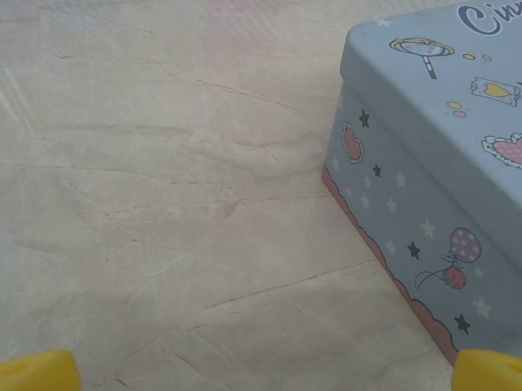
<question>Let me know the depth of the pale blue tin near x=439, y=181. A rough figure will do.</question>
<answer>Roughly 12 cm</answer>
<question>How much left-right adjustment before the fingers are lined up with the pale blue tin? A rough figure will do.</question>
<answer>5 cm to the right</answer>
